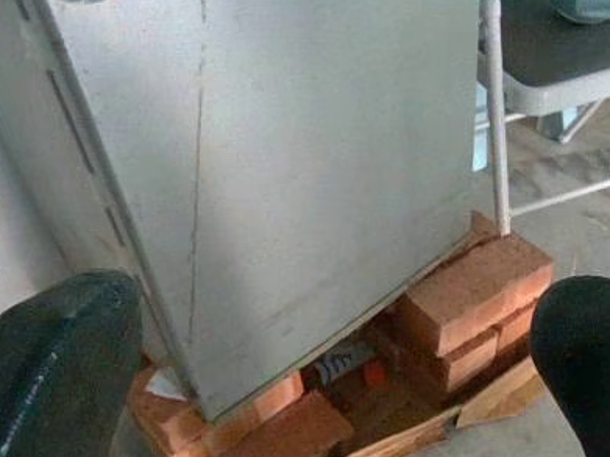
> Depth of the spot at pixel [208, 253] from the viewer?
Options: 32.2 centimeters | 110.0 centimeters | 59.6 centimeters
59.6 centimeters
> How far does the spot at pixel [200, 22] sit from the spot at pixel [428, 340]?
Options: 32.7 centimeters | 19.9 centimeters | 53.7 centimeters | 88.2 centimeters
53.7 centimeters
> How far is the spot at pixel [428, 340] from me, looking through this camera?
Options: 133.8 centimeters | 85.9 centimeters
85.9 centimeters
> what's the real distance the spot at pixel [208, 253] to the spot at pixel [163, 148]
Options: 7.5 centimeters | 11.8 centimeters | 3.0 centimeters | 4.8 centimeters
11.8 centimeters
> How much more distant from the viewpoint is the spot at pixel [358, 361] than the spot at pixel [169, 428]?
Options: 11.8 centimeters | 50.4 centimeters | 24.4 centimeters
24.4 centimeters
